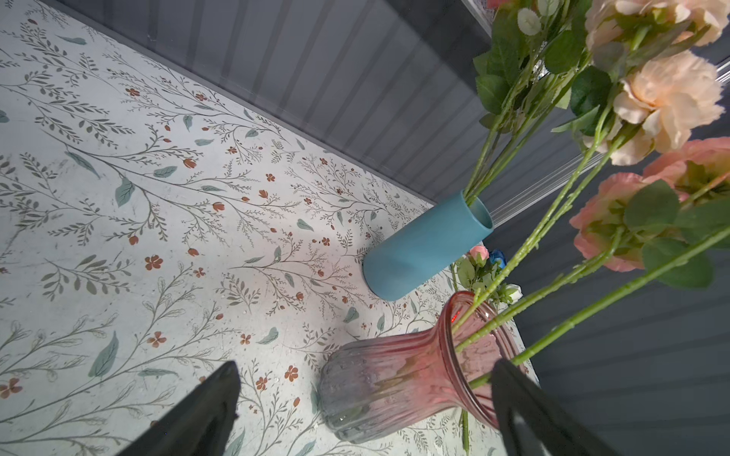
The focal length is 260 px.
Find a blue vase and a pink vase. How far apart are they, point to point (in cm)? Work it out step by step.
Blue vase: at (426, 244), depth ≈ 37.4 cm
Pink vase: at (394, 390), depth ≈ 24.3 cm
Gap in the image plane ≈ 13.7 cm
Depth gap = 37.4 - 24.3 = 13.1 cm
Total distance = √(gap in the image plane² + depth gap²) = √(13.7² + 13.1²) = 19.0 cm
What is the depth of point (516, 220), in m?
0.84
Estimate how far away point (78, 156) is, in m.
0.29
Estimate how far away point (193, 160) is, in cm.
37.6
